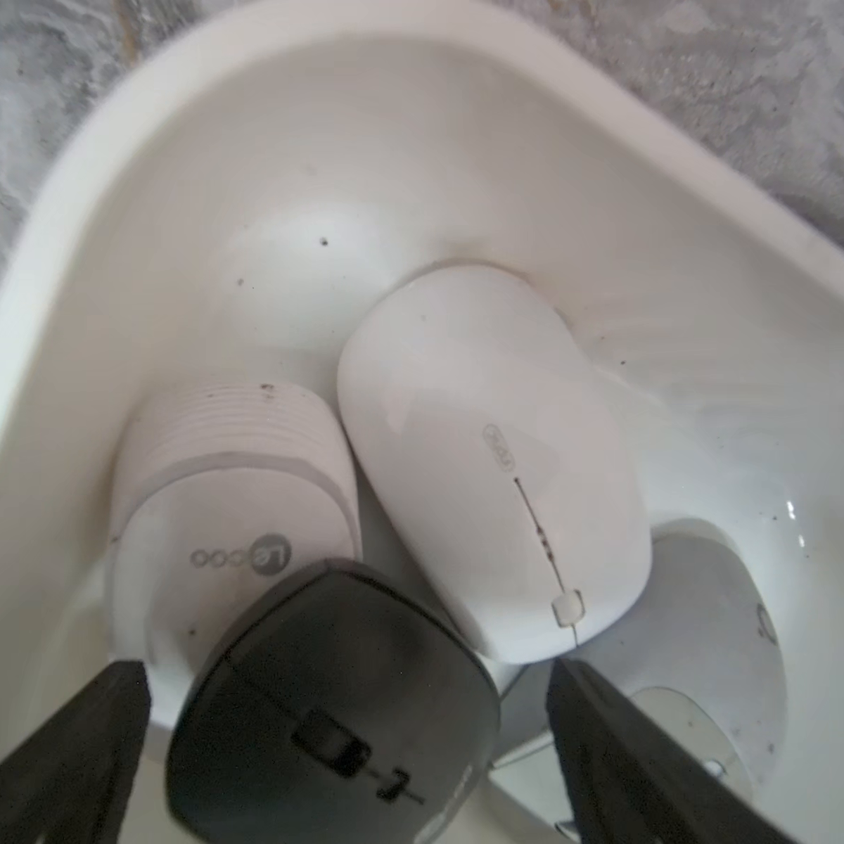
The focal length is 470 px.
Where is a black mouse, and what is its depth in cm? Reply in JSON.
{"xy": [333, 695], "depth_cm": 8.8}
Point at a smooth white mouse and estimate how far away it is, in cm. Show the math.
Location: (493, 452)
Edge pixels: (404, 287), (596, 633)
Size in pixels = sqrt((596 - 404)^2 + (633 - 287)^2) = 396 px
True size ≈ 9.6 cm
Depth = focal length * true size / size in pixels = 470 * 9.6 / 396 = 11.4 cm
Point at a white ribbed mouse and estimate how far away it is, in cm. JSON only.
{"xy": [230, 496], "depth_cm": 9.7}
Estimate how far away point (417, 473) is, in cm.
11.4
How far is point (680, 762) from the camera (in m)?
0.07
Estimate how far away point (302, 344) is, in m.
0.13
